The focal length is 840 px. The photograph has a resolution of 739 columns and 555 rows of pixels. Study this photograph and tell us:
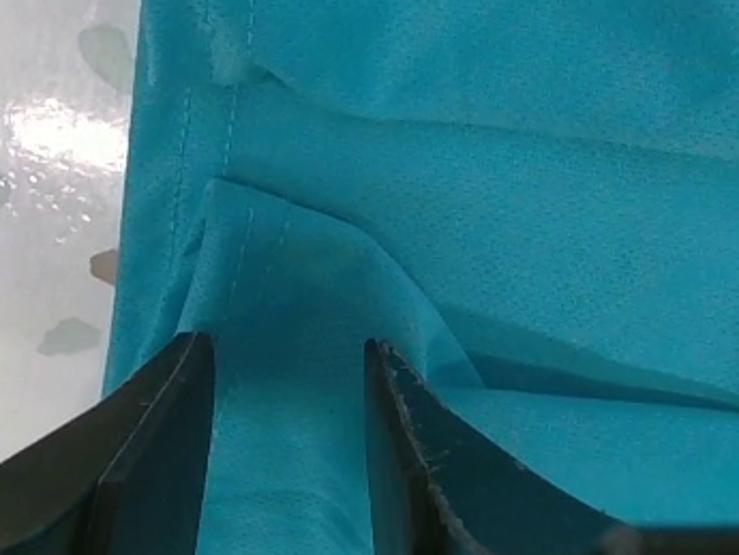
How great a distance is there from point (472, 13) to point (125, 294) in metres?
0.085

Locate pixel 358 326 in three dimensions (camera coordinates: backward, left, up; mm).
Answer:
(-165, 2, -9)

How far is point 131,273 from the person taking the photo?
0.162m

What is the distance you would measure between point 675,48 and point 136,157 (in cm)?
9.6

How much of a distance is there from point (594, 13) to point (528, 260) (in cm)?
4.8

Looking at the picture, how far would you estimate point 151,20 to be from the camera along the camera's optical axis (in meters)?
0.131

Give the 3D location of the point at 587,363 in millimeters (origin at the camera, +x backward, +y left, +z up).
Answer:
(-171, -44, -17)

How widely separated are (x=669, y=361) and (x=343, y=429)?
6.7cm

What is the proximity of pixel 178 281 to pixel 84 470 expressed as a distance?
7.8cm

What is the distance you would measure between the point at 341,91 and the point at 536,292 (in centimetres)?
5.6

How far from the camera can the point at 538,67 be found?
0.462 feet

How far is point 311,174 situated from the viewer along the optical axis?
15.5 cm

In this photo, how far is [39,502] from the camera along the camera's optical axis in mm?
76

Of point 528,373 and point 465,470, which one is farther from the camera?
point 528,373

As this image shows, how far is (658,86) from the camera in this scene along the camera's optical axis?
0.457ft

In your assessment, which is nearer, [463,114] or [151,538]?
[151,538]

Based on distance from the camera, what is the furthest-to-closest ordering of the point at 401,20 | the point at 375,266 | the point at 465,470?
1. the point at 375,266
2. the point at 401,20
3. the point at 465,470

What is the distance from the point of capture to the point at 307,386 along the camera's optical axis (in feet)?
0.561

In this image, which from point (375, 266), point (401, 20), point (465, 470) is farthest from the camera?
point (375, 266)

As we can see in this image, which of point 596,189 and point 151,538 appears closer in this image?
point 151,538

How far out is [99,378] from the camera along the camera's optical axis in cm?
17.6

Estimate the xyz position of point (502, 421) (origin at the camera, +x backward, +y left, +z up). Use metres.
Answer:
(-0.173, -0.027, -0.029)

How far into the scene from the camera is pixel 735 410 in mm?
174
